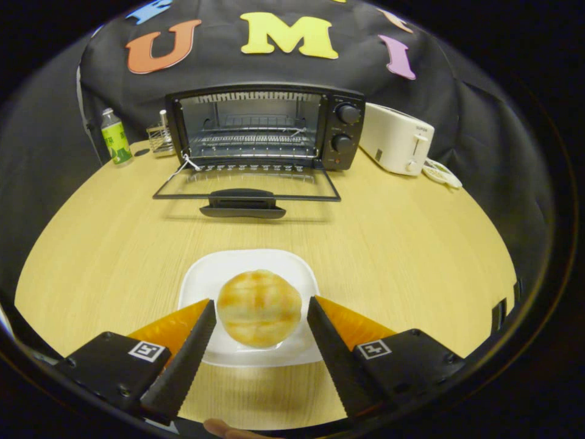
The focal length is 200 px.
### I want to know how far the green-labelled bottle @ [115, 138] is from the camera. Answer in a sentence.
The depth is 0.294 metres.

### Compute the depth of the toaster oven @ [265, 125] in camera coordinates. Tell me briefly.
About 0.437 metres.

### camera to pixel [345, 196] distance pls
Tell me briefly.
About 0.326 metres from the camera.

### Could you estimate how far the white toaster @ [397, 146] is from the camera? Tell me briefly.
0.358 metres or so.

